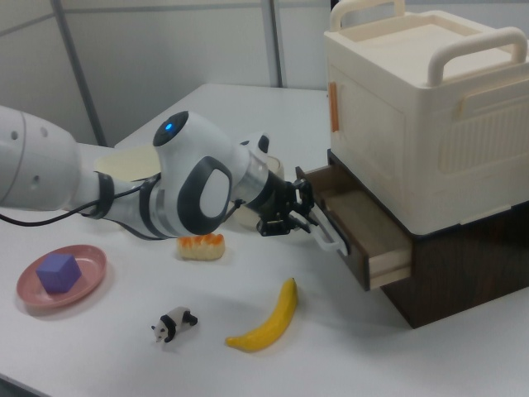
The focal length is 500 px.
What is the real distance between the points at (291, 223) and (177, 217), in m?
0.28
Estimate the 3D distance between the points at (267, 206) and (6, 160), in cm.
42.5
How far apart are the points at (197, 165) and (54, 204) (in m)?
0.21
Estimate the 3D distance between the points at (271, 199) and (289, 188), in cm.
5.3
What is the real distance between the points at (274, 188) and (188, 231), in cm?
18.8
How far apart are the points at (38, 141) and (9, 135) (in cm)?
2.9
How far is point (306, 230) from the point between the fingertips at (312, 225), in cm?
2.1
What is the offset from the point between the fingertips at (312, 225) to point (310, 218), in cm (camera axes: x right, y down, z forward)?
-0.6, -1.4, -2.7
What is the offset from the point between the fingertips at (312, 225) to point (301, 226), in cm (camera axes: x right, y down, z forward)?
-2.2, 0.0, -2.6
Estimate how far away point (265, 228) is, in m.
0.90
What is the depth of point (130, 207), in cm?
75.2
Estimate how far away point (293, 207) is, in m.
0.89
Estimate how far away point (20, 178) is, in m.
0.52
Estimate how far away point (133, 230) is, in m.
0.77
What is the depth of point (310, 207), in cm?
91.0
